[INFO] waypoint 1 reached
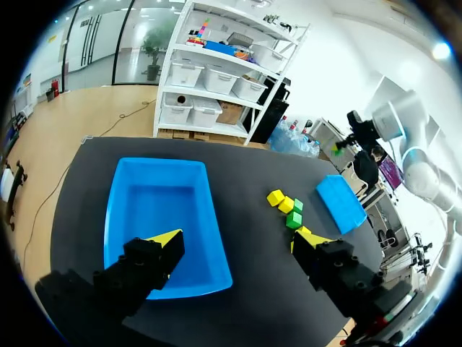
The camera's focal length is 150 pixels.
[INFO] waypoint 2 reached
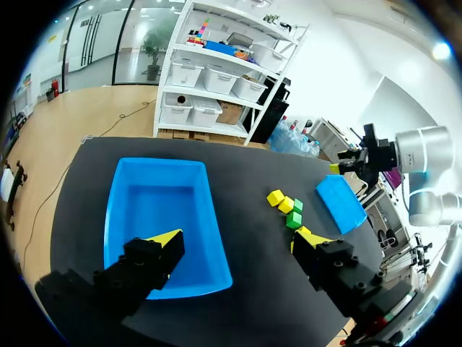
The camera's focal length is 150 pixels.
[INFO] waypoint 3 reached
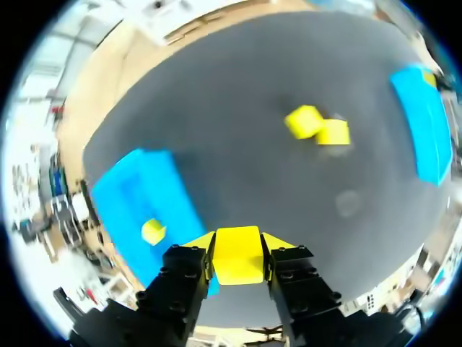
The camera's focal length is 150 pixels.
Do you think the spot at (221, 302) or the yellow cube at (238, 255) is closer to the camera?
The yellow cube at (238, 255).
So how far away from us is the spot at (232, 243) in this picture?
10.0 centimetres, roughly.
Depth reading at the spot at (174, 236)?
That's 15.8 centimetres.
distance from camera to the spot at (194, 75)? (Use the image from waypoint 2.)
Roughly 110.0 centimetres.
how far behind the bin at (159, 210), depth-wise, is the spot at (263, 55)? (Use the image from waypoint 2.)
Looks like 84.1 centimetres.
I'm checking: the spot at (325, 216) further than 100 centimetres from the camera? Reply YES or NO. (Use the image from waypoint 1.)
NO
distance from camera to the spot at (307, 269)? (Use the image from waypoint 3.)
About 6.3 centimetres from the camera.
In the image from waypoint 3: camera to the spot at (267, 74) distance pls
The depth is 17.7 centimetres.
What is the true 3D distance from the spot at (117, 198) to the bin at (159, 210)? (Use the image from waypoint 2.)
I get 8.6 centimetres.
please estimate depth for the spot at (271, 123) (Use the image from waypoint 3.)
19.0 centimetres.
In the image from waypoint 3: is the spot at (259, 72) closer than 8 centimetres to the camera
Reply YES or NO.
NO
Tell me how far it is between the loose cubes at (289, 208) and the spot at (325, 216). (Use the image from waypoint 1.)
They're about 19.8 centimetres apart.
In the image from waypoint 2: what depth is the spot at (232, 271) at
Estimated at 23.9 centimetres.
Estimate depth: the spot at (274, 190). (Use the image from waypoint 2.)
About 43.5 centimetres from the camera.
